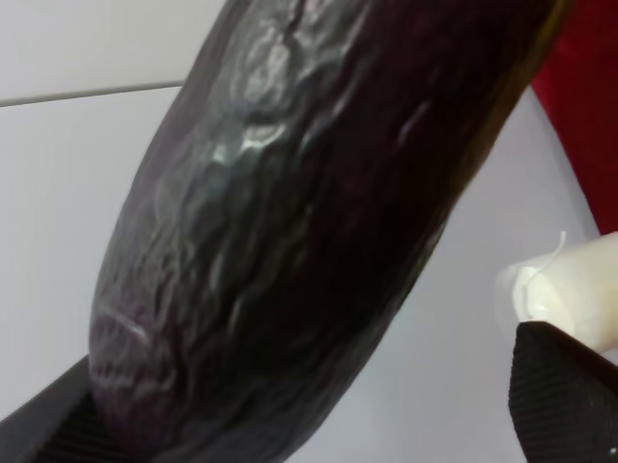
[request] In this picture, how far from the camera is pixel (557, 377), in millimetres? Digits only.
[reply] 100
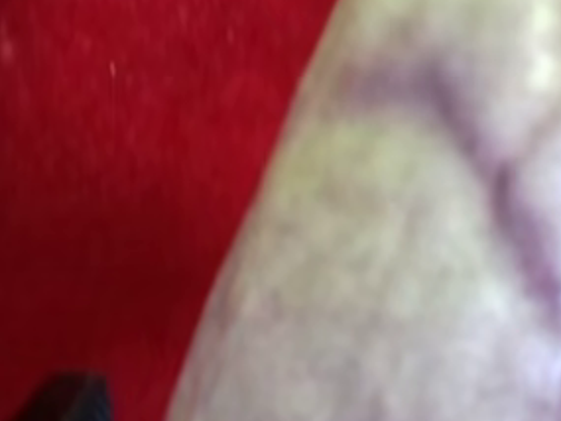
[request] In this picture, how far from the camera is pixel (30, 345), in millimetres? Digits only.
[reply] 180
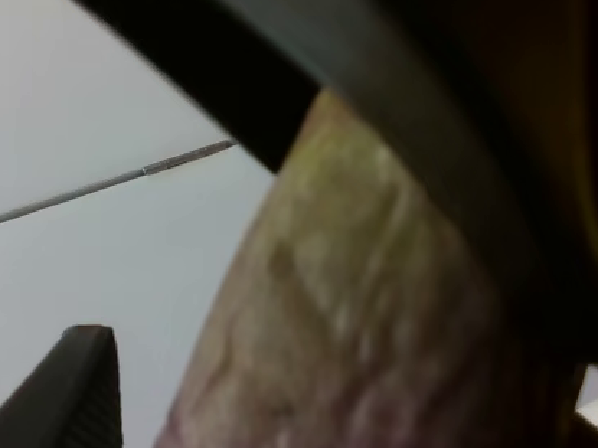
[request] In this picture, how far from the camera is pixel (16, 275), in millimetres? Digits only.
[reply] 355
